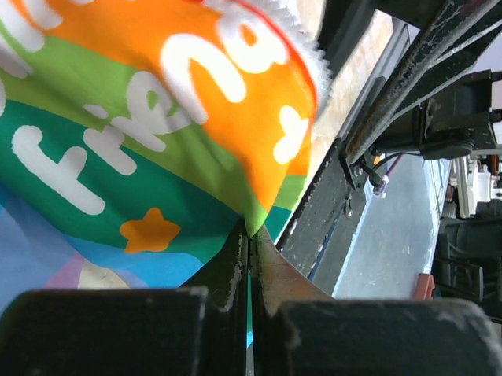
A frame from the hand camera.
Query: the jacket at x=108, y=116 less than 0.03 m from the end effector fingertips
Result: No.
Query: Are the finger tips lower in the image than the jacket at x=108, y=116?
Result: Yes.
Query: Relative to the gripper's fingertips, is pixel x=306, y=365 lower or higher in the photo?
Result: Lower.
